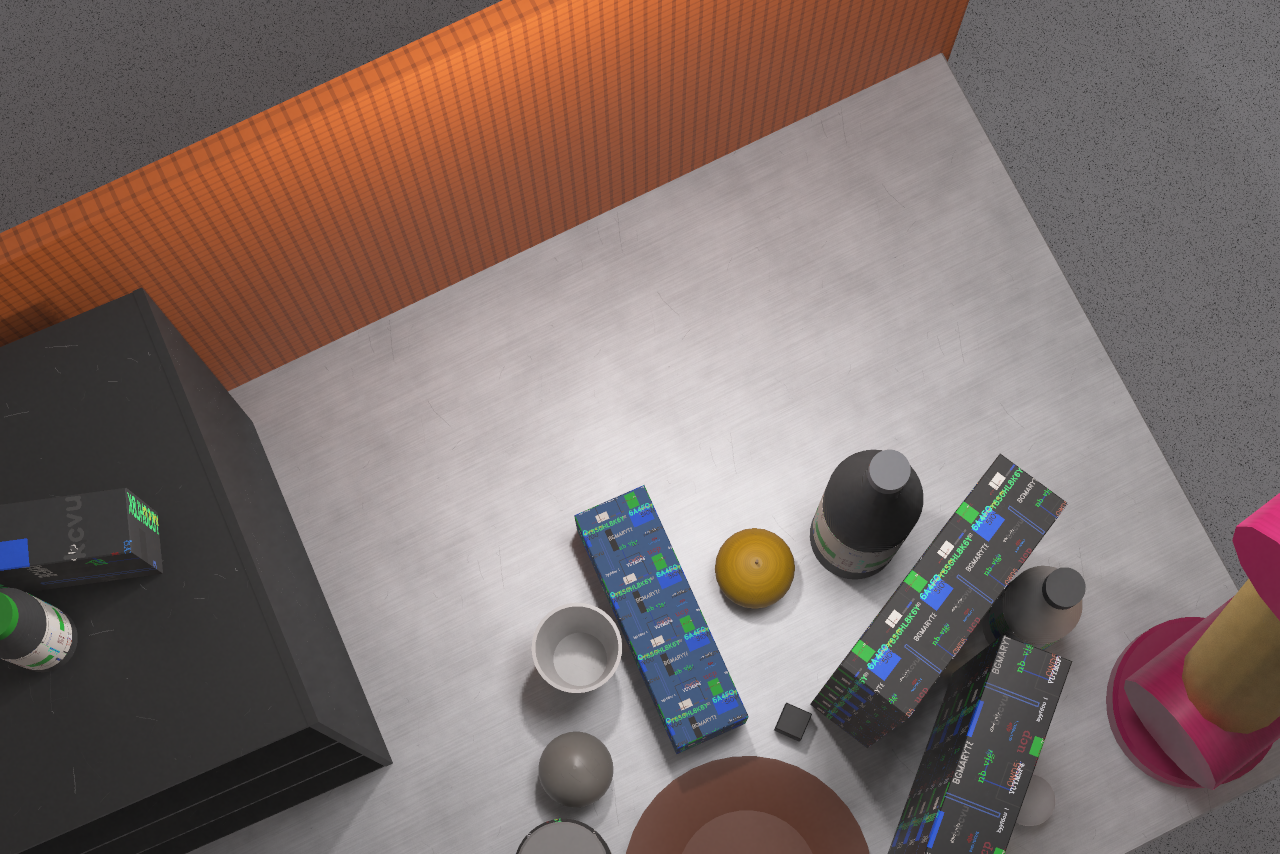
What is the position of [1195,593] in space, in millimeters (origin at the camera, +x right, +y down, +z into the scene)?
(473, 142, 1944)

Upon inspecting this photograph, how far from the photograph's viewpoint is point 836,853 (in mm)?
1890

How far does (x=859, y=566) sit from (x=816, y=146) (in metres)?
0.396

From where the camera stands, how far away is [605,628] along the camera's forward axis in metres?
1.880

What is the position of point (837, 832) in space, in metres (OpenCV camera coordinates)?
(0.164, 0.336, 1.892)

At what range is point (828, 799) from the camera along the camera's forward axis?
1.896 meters

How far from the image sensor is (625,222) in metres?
2.014

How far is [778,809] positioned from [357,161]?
661 mm

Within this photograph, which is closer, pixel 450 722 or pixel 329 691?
pixel 329 691

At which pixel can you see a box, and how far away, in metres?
[660, 619], 1.866 metres

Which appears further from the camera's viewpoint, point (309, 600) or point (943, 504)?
point (943, 504)

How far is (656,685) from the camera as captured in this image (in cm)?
185.5

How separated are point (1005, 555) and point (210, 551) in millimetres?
559

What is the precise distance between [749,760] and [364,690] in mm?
330

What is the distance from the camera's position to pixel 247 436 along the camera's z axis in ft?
6.119

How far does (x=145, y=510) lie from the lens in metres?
1.477

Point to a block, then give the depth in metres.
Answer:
(793, 722), 1.899 metres

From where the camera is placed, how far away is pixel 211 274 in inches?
66.65

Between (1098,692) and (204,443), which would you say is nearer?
(204,443)
